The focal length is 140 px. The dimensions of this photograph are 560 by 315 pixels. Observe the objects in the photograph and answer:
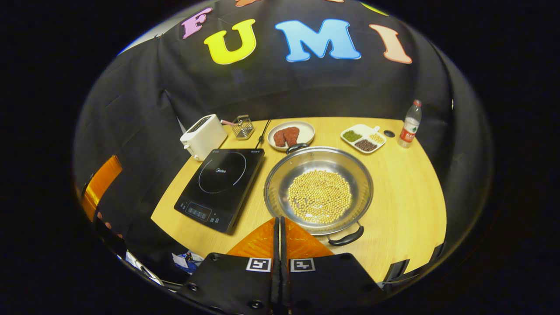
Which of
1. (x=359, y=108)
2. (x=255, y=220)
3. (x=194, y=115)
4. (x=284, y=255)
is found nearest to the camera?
(x=284, y=255)

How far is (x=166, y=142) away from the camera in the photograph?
2.758 ft

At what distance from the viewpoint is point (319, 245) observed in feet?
0.282

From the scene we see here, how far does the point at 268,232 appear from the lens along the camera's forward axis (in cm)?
10.8

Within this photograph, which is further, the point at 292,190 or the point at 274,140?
the point at 274,140

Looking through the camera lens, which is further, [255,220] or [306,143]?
[306,143]

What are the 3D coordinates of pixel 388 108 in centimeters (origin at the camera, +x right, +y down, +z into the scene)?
(56.2, -31.2, 52.2)

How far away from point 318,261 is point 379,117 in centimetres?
80.1

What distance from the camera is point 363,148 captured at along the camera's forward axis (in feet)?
1.457

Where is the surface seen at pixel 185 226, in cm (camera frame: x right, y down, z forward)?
(-34.2, 26.8, 36.6)

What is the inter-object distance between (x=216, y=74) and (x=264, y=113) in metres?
0.414

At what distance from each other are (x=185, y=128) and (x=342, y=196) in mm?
1076

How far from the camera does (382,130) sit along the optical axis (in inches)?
20.02

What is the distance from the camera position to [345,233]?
275 millimetres

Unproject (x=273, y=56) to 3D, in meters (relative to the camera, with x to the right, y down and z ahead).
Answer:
(-0.036, -0.564, 0.493)

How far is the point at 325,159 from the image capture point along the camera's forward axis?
0.431 m

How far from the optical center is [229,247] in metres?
0.302

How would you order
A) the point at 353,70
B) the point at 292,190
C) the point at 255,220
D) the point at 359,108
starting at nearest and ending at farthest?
the point at 255,220 → the point at 292,190 → the point at 353,70 → the point at 359,108

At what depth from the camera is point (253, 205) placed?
1.309 feet

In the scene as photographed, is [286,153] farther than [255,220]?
Yes

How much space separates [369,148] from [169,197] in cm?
88.9

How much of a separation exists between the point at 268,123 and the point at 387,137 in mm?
612

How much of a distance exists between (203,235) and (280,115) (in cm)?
73.7
